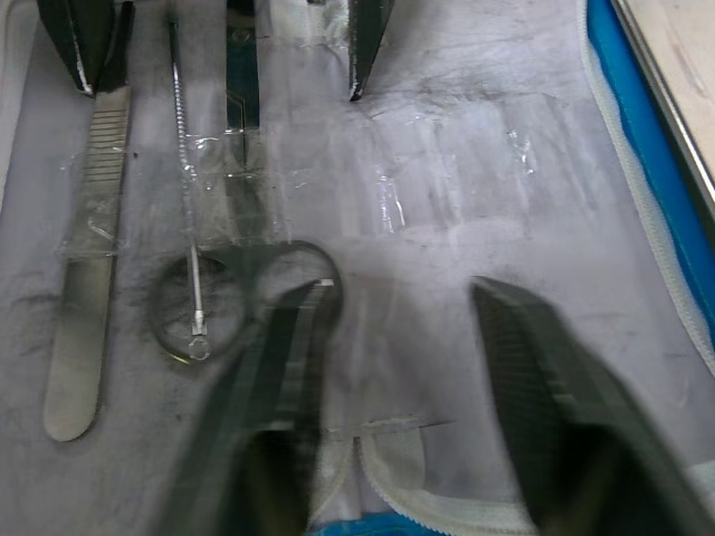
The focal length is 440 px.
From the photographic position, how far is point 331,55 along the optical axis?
0.132 meters

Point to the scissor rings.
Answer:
[223, 299]

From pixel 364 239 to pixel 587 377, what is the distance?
6.2 cm

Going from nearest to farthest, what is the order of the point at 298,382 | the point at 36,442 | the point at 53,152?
the point at 298,382 < the point at 36,442 < the point at 53,152

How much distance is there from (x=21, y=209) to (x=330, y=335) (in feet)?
0.284

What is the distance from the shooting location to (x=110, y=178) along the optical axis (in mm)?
115

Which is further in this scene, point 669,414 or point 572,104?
point 572,104

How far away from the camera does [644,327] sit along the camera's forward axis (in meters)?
0.107

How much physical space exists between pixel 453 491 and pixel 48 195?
0.122 meters

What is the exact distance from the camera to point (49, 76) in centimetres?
12.6

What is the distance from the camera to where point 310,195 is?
11.7 centimetres

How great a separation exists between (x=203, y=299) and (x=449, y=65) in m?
0.098

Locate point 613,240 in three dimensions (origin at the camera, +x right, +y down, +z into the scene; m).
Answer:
(0.067, -0.007, 0.114)

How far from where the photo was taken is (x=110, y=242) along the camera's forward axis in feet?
0.359

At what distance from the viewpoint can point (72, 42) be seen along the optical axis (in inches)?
4.54

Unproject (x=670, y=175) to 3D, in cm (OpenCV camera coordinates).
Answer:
(8.4, -2.4, 11.7)

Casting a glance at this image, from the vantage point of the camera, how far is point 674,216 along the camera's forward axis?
0.374ft

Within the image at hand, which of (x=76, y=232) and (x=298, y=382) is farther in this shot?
(x=76, y=232)
